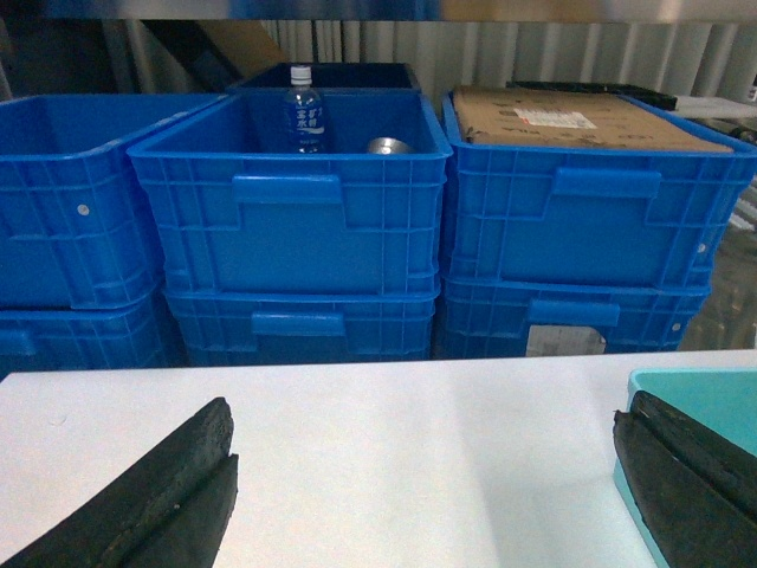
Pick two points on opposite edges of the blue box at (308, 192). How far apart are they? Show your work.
True span ≈ 28.8 cm
Edges: (147, 192), (441, 192)
Span in the image = 441 - 147 = 294 px
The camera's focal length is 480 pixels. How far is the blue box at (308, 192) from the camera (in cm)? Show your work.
Depth = focal length * true span / span in the image = 480 * 28.8 / 294 = 47.0 cm
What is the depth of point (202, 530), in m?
0.09
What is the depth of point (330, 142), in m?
0.82
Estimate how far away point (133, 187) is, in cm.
48.0
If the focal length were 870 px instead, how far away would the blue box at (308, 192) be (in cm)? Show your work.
Depth = focal length * true span / span in the image = 870 * 28.8 / 294 = 85.2 cm
